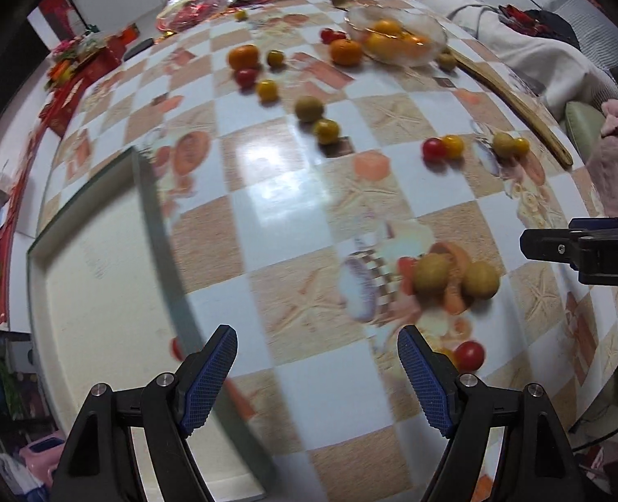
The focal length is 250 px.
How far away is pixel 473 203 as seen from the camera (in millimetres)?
172

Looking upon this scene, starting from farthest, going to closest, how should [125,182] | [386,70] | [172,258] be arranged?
[386,70] → [125,182] → [172,258]

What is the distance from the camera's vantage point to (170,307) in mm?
136

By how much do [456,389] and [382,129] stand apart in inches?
7.92

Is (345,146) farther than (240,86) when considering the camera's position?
No

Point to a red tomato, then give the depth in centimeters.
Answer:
(469, 355), 12.7 centimeters

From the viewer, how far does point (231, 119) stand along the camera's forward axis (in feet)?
0.70

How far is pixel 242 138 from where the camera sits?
20.4 cm

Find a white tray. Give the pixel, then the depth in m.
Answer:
(101, 292), 0.169 m

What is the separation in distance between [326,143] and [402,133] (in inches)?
2.78

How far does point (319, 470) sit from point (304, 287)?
0.441 feet

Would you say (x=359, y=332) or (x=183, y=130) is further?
(x=183, y=130)

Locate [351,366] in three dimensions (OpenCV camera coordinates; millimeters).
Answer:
(27, 74, 148)

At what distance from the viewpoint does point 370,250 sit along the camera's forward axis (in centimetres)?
16.8

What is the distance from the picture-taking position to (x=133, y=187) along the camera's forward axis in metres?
0.20

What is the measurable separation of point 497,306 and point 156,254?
0.25m

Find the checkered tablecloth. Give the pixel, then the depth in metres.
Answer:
(273,186), 0.187 metres

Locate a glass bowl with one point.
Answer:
(397, 38)

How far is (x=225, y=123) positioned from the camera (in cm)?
21.2

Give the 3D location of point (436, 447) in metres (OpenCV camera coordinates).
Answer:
(0.091, 0.141, 0.124)

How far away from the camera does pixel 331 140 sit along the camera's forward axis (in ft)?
0.61
